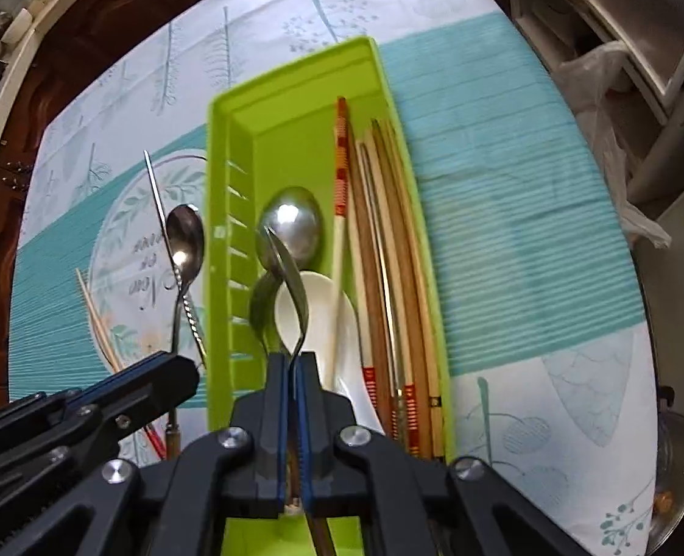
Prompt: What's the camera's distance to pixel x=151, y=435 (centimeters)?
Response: approx. 23.6 centimeters

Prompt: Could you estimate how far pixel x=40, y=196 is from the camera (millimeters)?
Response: approx. 407 millimeters

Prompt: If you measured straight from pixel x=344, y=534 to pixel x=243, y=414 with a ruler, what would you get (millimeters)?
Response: approx. 141 millimeters

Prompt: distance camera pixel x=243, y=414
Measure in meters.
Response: approx. 0.091 meters

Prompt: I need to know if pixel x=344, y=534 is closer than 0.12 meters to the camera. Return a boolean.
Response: false

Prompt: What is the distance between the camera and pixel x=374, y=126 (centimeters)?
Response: approx. 21.8 centimeters

